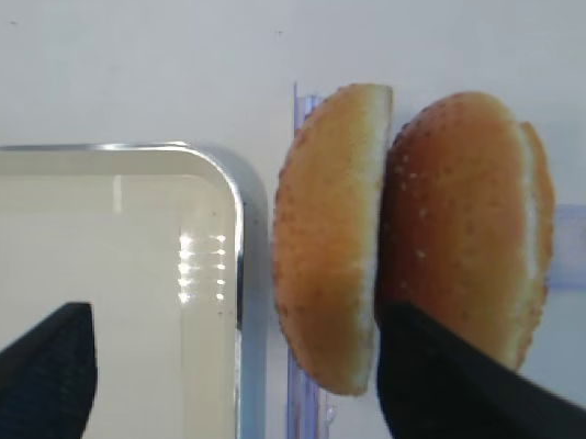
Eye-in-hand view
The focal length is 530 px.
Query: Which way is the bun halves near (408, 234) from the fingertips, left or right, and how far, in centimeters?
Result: For the bun halves near (408, 234): 4.7 cm to the right.
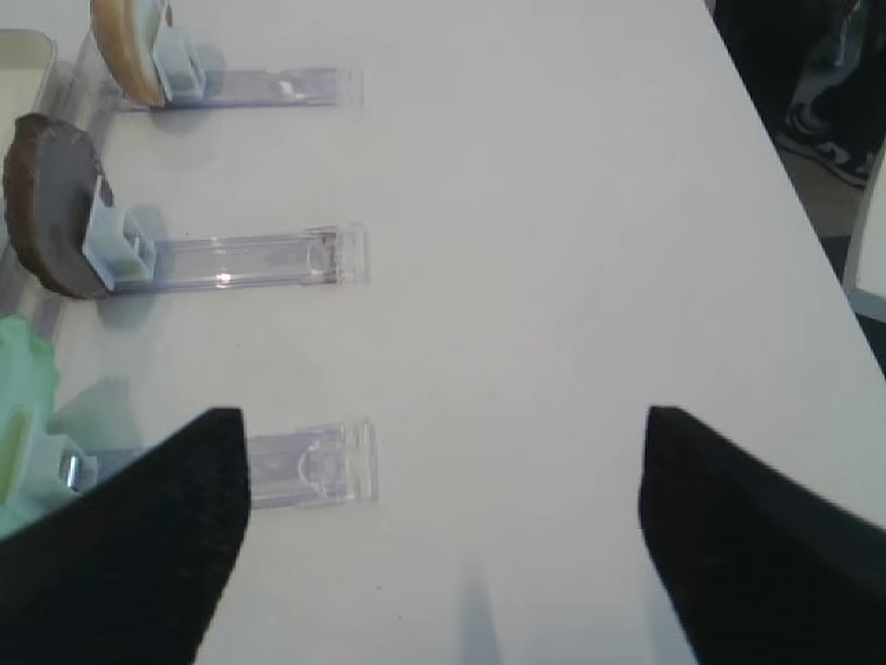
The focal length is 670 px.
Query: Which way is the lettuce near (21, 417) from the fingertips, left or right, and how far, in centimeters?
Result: For the lettuce near (21, 417): 17.6 cm to the left.
